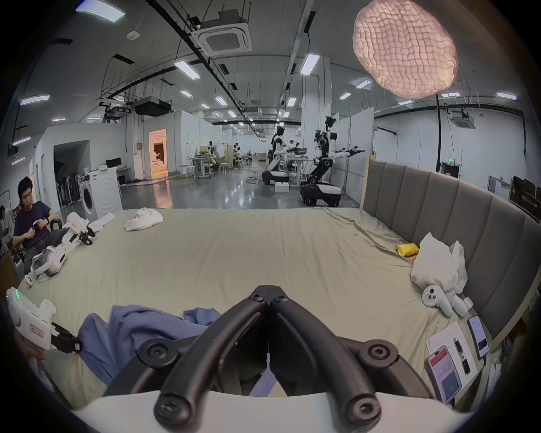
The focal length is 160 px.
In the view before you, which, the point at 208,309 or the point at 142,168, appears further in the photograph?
the point at 142,168

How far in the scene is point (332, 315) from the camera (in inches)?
12.06

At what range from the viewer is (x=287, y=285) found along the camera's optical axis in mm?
403

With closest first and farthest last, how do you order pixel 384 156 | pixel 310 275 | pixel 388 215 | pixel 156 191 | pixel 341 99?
pixel 310 275
pixel 388 215
pixel 156 191
pixel 341 99
pixel 384 156

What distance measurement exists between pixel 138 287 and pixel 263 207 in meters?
2.261

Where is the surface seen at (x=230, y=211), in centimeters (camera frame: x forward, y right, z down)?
(91.7, -23.7, -2.9)

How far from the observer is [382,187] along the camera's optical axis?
76.3 cm

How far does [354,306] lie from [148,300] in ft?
1.718

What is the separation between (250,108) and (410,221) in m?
7.663

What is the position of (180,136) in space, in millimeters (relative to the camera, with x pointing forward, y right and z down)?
(5397, -3746, -3315)

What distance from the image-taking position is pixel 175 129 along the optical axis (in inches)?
207.74

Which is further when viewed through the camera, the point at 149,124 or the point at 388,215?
the point at 149,124

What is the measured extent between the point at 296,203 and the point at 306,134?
11.832ft

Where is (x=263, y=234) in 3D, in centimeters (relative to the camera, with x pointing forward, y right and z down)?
(66.5, -2.9, 7.6)

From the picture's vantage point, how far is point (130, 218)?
774mm

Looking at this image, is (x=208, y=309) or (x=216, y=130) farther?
(x=216, y=130)

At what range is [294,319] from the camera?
6.8 cm

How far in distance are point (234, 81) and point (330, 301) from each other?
7936 millimetres

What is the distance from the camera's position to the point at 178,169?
5871 mm

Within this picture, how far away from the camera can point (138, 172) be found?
5198mm

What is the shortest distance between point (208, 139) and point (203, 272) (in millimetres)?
7326

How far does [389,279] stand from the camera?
1.278 ft

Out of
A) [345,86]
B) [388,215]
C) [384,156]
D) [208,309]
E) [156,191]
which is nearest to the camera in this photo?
[208,309]
